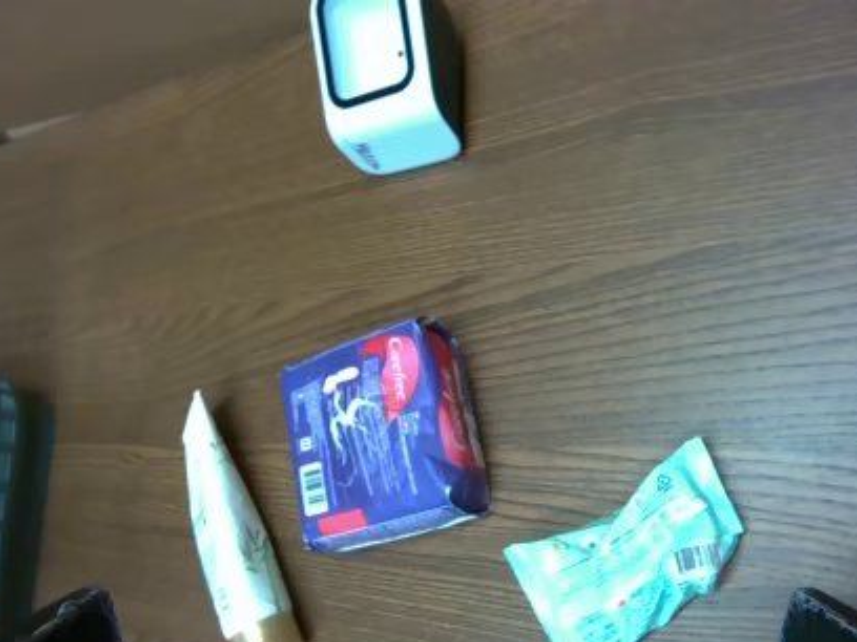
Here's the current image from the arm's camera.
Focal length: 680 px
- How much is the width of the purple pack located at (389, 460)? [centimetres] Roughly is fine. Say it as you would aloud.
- Thirteen centimetres
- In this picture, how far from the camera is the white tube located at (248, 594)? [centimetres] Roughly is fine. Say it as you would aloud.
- Forty-eight centimetres
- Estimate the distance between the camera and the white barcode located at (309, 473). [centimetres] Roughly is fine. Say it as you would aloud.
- Forty-five centimetres
